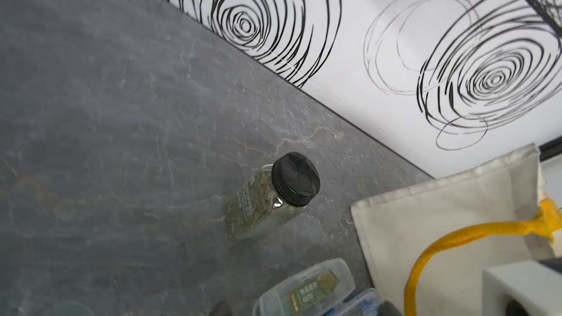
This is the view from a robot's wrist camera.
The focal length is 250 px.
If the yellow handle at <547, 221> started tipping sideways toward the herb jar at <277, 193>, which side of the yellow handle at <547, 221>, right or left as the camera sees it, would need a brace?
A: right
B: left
B
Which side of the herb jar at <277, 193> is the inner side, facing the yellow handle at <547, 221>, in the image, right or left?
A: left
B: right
B
